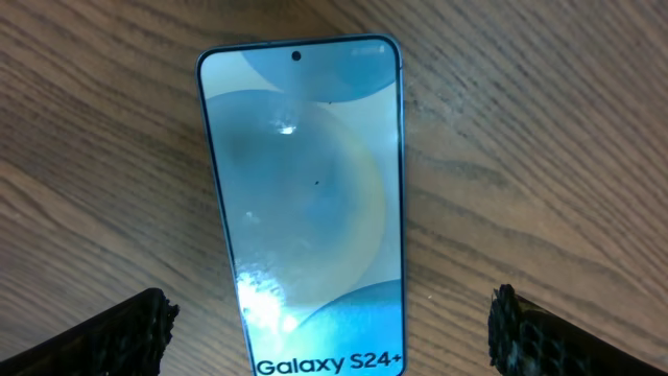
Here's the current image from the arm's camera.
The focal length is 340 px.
Input: Could you tell me how far to the left or right the phone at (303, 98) is from the fingers? Round it. Tell me briefly.
Output: It's 1 centimeter left.
Input: Report the distance the phone lies ahead of the fingertips along the gripper's heading. Round it. Tell me briefly.
Output: Approximately 6 centimeters.
